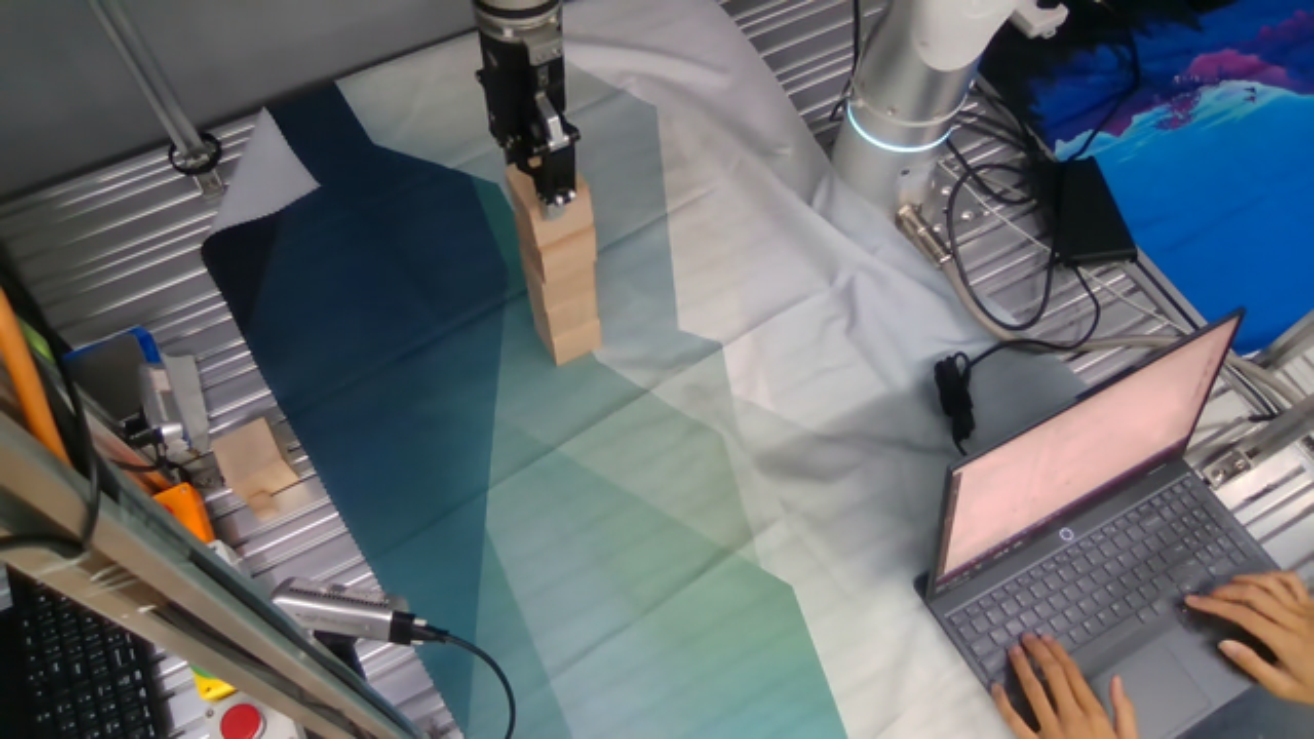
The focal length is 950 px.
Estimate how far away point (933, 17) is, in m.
0.901
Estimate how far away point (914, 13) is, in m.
0.907
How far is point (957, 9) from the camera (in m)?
0.895
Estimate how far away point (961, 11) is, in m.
0.899
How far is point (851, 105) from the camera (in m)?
1.085
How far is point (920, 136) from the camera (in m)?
1.062
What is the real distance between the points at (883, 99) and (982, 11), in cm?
14.6
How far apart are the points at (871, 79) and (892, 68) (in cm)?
3.6
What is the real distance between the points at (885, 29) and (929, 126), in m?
0.128
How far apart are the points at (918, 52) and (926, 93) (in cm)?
6.0
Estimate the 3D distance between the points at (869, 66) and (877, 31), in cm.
3.9
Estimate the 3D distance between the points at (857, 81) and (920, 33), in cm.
13.3
